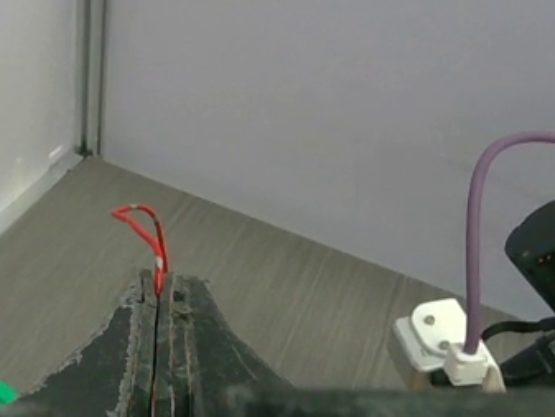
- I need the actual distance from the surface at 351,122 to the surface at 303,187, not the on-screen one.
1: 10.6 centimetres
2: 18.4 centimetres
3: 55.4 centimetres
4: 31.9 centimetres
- 1
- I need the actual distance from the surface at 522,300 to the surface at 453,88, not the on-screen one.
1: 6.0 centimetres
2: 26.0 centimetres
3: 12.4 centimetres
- 2
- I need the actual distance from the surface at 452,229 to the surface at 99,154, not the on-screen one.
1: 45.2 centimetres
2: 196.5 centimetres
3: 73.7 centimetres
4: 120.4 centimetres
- 1
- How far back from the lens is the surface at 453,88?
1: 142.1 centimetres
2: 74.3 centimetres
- 2
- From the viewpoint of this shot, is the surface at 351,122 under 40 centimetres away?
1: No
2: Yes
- 1
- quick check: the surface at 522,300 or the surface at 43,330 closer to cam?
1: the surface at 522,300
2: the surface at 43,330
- 2
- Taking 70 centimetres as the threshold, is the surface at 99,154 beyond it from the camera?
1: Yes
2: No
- 1
